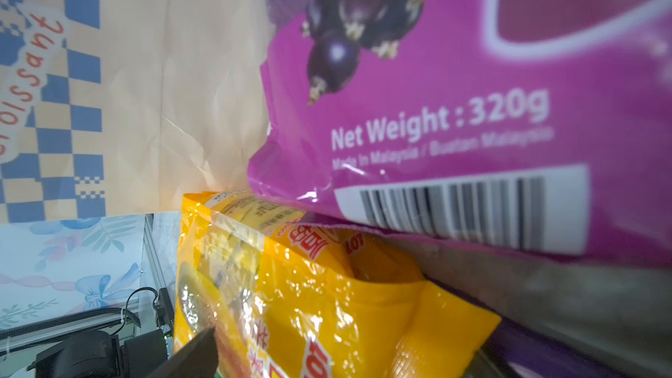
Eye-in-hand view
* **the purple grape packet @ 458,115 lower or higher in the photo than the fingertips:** Higher.
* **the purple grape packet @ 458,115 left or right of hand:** Right.
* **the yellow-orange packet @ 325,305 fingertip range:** 33 millimeters.
